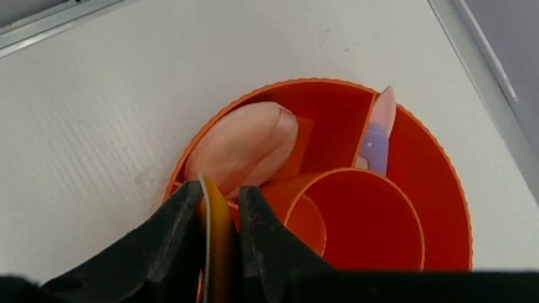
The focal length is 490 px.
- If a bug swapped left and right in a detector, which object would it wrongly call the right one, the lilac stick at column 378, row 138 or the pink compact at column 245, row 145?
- The pink compact.
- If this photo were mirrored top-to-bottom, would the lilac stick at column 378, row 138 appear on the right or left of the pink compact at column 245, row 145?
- Right.
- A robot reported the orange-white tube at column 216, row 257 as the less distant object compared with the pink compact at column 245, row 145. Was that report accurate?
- Yes.
